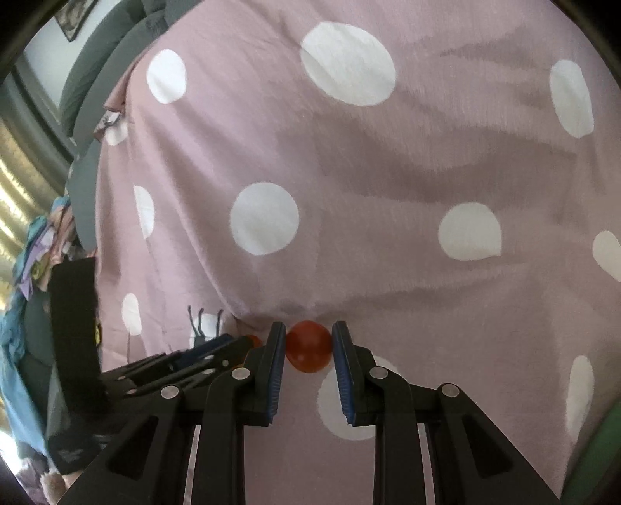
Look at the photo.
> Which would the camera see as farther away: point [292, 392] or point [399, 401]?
point [292, 392]
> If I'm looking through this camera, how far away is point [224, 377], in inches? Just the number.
3.0
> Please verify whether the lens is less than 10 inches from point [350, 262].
Yes
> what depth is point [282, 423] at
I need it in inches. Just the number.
6.8
